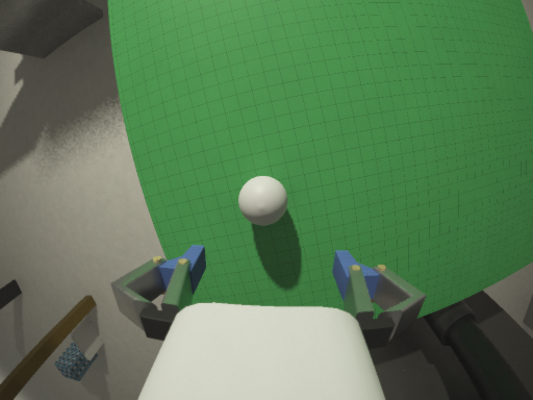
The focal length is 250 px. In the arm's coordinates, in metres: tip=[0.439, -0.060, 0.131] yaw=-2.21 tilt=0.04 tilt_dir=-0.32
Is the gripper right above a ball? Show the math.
Ball: at (262, 200)
Spot straight below the gripper: (272, 206)
Error right in the picture ≈ -0.011 m
Error up in the picture ≈ 0.007 m
Picture right, in the arm's axes = (cos(yaw), sin(yaw)) = (cos(-2.21), sin(-2.21)) = (-0.597, -0.803)
Picture up, in the arm's axes = (-sin(yaw), cos(yaw)) = (0.803, -0.597)
Move = error right × picture right + error up × picture up = -0.011 × (-0.597, -0.803) + 0.007 × (0.803, -0.597) = (0.012, 0.005) m
Target = tip + move = (0.439, -0.060) + (0.012, 0.005) = (0.451, -0.055) m
Distance to move = √(0.012² + 0.005²) = 0.013 m
Lined up (within 0.02 m)? 0.013 < 0.02, so yes
